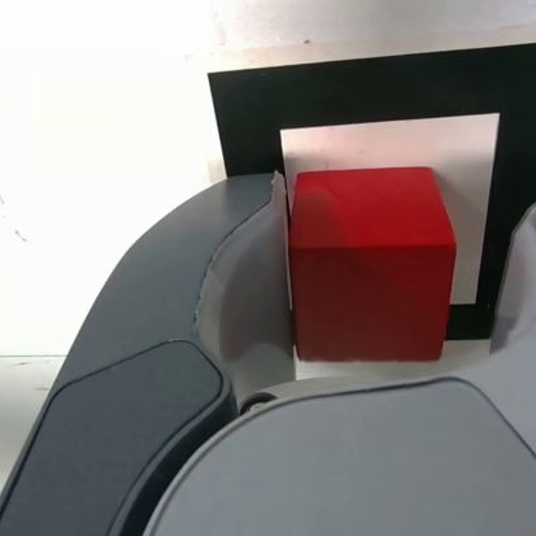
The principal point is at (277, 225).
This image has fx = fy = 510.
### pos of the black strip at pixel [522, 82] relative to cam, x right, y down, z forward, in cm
[6.5, -3.8, 13.5]

